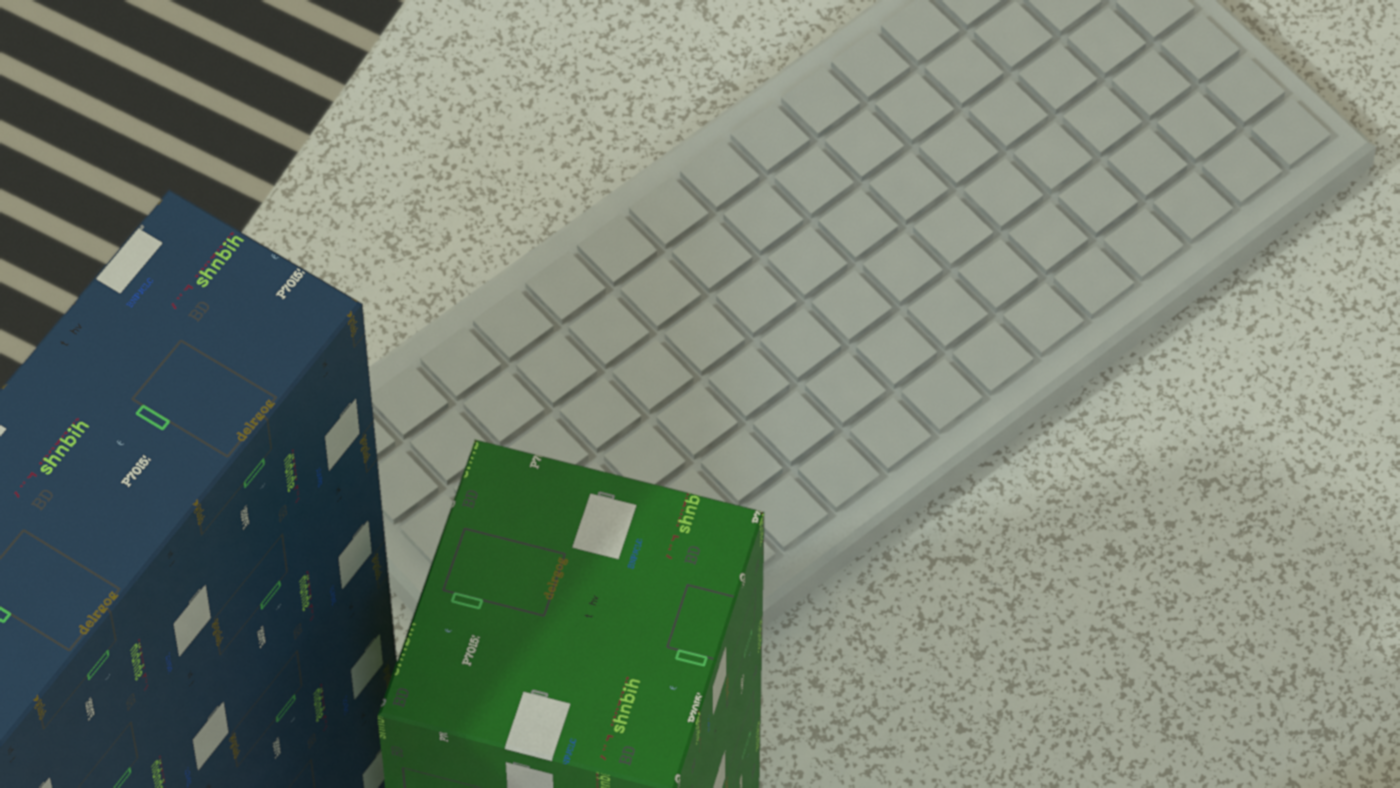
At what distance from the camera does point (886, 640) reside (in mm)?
1637

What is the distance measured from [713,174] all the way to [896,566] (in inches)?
5.06

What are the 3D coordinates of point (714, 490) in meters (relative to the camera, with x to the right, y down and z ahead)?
(0.004, 0.027, 1.644)

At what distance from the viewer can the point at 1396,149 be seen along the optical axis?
171.6 cm

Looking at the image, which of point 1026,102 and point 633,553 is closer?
point 633,553

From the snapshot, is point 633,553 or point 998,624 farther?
point 998,624

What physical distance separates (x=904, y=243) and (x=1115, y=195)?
0.204 ft

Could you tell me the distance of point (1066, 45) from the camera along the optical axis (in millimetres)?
1717

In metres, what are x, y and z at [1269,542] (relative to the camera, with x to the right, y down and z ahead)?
(0.158, 0.041, 1.652)

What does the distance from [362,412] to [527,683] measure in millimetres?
76

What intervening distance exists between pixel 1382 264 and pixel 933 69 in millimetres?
140

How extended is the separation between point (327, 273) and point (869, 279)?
0.155 m

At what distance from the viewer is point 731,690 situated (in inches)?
56.89

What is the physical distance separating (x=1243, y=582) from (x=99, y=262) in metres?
1.121

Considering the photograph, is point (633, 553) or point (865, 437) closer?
point (633, 553)

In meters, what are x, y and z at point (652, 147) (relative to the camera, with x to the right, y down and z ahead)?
(-0.014, -0.071, 1.717)

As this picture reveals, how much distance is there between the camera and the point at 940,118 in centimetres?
170.1

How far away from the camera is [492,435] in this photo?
5.416 feet

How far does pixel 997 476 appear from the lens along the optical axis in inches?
65.46

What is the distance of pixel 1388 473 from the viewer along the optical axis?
1663mm

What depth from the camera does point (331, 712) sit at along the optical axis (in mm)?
1477
